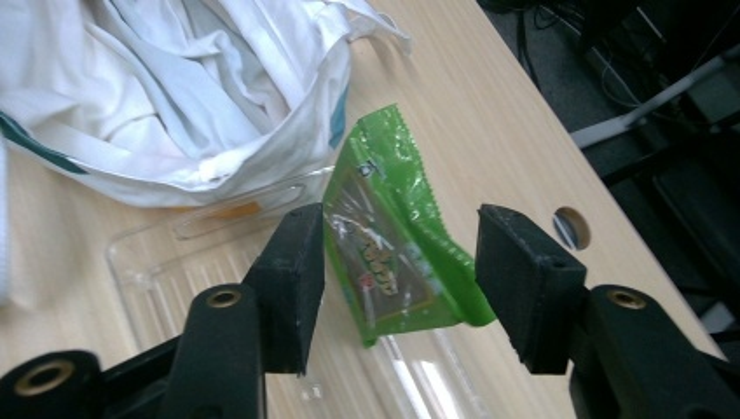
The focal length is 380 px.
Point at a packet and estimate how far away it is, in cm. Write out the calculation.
Pixel: (404, 269)
Endpoints: (349, 135), (428, 327)
Size in pixels = √((428 − 349)² + (327 − 135)²) = 208 px
True size ≈ 10.8 cm
Depth = focal length × true size / size in pixels = 380 × 10.8 / 208 = 19.7 cm
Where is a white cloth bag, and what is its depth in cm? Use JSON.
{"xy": [173, 96], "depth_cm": 29.1}
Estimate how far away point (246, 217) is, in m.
0.300
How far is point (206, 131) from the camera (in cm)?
29.3
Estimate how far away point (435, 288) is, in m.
0.178
